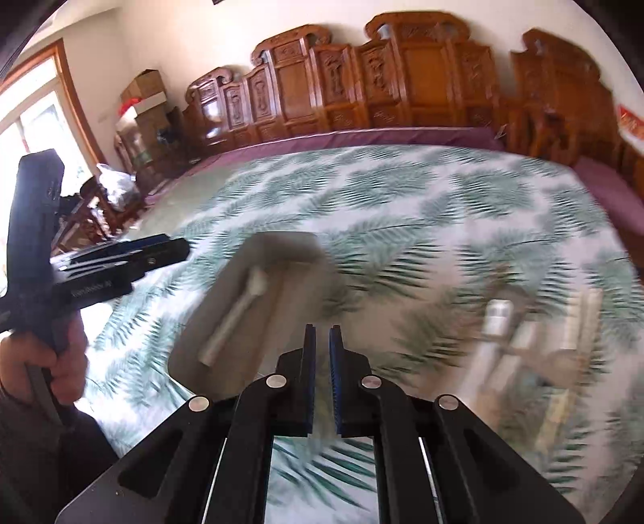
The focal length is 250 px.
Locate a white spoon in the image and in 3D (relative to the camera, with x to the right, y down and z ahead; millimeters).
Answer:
(238,310), at (-101, 48, 290)

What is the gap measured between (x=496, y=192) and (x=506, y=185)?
4.9 cm

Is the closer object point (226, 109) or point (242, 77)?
point (242, 77)

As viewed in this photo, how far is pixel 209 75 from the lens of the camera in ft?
3.901

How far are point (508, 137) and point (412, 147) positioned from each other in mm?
558

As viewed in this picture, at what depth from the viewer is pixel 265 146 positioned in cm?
127.5

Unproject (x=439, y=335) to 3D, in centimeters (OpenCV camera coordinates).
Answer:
(11.6, 6.2, 21.6)

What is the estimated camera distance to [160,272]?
1.386 ft

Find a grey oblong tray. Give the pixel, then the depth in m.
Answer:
[290,246], 0.309 m

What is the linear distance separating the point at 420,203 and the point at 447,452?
1.230 feet

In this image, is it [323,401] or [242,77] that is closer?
[323,401]

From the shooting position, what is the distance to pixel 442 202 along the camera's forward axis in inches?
13.94

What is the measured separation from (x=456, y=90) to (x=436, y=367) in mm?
1215

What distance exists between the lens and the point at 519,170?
1.229 ft

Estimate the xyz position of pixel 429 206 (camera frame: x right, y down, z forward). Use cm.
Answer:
(17.1, -10.3, 35.4)

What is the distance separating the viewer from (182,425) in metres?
0.055

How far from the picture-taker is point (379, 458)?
51 millimetres

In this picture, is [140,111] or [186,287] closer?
[186,287]

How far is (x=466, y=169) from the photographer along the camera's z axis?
411 mm
